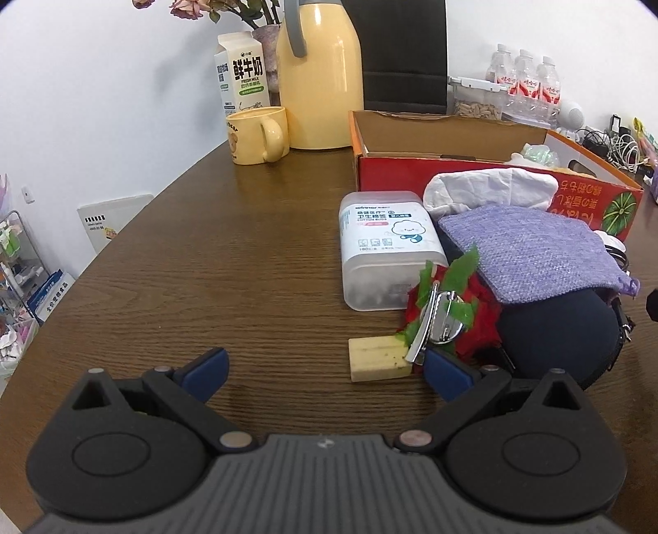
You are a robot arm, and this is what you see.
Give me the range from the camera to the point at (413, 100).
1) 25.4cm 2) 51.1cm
2)
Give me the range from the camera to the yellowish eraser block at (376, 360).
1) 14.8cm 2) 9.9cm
1)
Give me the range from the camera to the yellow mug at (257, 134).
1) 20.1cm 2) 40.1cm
2)
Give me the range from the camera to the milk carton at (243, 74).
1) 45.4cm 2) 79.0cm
1)
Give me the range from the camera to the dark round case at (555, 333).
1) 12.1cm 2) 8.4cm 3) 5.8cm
1)
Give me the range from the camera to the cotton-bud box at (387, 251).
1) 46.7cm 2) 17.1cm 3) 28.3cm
2)
